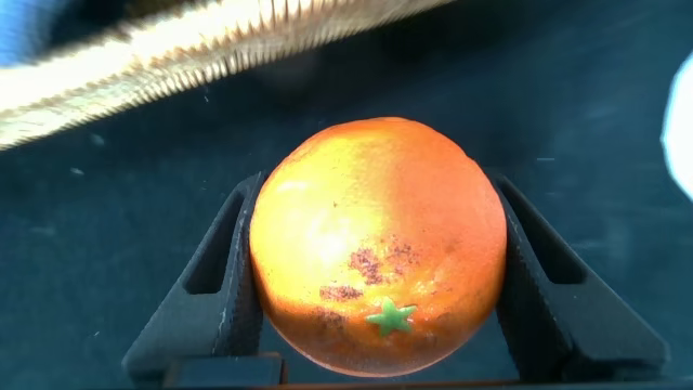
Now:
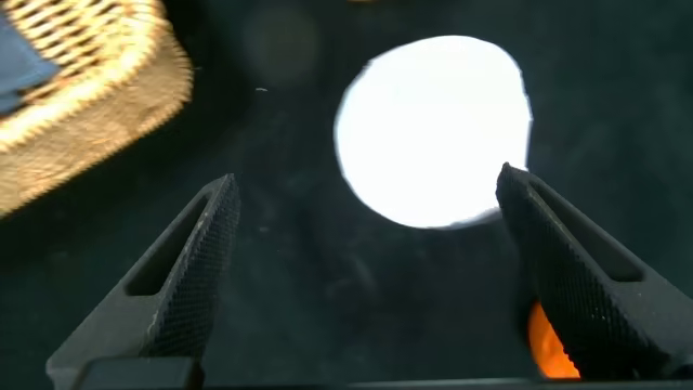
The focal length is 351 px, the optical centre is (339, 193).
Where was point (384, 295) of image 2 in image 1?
[626, 272]
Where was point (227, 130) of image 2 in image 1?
[554, 25]
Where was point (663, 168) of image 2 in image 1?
out of view
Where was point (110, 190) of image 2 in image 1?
[400, 61]
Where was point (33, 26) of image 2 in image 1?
out of view
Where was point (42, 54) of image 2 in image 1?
out of view
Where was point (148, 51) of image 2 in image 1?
out of view
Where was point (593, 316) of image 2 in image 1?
on the gripper
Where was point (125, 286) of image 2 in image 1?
on the gripper
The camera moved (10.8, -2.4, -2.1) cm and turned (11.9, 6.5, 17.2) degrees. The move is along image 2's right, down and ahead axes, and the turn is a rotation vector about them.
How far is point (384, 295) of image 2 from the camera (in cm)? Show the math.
Same point in image 1: (626, 272)
Lens distortion: small
Corrected for the turn = (626, 272) rotated by (-11.9, -6.5, -17.2) degrees = (596, 260)
Shift in x = 596 - 384 = 212 px
Pixels from centre = 596 - 339 = 257 px
Depth = (focal length * move right - pixels from centre * move ahead) / shift = (351 * 10.8 - 257 * (-2.1)) / 212 = (3790.8 - (-539.7)) / 212 = 4330.5 / 212 = 20.4 cm
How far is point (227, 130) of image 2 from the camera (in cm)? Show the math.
Same point in image 1: (554, 25)
Lens distortion: small
Corrected for the turn = (554, 25) rotated by (-11.9, -6.5, -17.2) degrees = (448, 71)
Shift in x = 448 - 227 = 221 px
Pixels from centre = 448 - 339 = 109 px
Depth = (focal length * move right - pixels from centre * move ahead) / shift = (351 * 10.8 - 109 * (-2.1)) / 221 = (3790.8 - (-228.9)) / 221 = 4019.7 / 221 = 18.2 cm
